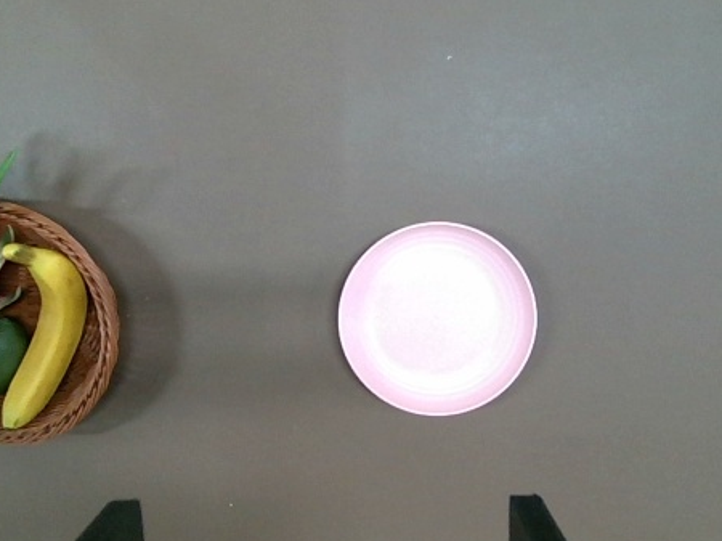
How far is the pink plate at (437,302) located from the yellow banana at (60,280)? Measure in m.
roughly 0.367 m
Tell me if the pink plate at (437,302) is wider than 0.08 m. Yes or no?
yes
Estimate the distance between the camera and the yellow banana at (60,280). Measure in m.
roughly 0.591 m
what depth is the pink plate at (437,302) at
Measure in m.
roughly 0.627 m
